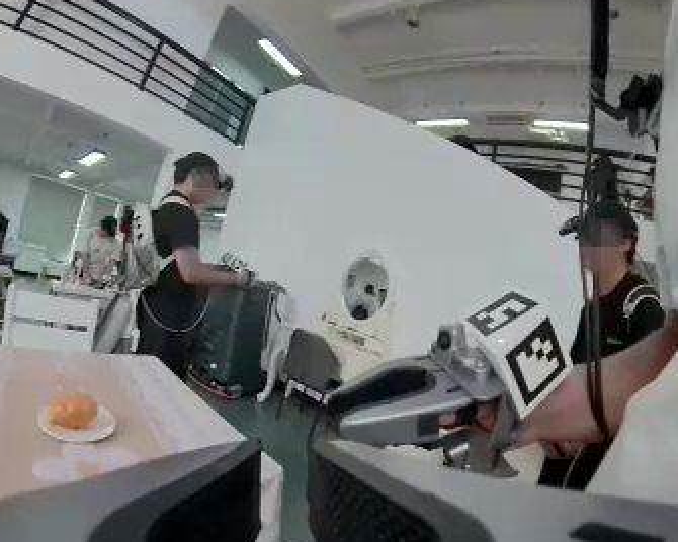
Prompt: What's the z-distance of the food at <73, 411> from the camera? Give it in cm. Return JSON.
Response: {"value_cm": 38.9}

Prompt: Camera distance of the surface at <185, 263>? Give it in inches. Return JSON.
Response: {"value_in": 46.5}

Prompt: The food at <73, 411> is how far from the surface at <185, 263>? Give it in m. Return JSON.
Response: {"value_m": 0.861}

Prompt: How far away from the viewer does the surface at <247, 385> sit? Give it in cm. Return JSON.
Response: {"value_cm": 254.4}

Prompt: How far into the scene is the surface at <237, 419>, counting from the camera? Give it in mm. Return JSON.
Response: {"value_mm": 2068}

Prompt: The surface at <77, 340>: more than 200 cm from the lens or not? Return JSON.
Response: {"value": false}

